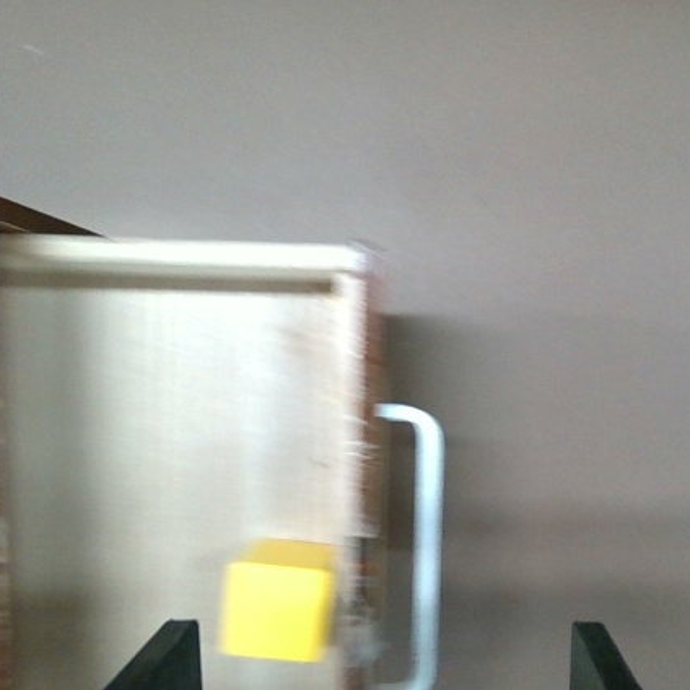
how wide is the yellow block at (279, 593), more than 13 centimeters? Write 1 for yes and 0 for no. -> 0
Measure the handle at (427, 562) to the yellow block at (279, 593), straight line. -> I get 18.0 centimeters.
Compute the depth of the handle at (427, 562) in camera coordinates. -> 47.8 centimeters.
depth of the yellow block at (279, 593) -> Depth: 31.6 centimeters.
